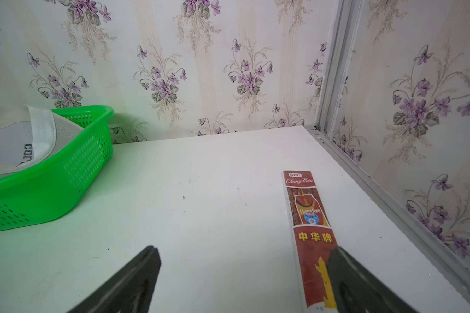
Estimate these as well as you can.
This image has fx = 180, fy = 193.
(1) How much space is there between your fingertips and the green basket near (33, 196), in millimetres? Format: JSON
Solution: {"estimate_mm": 297}
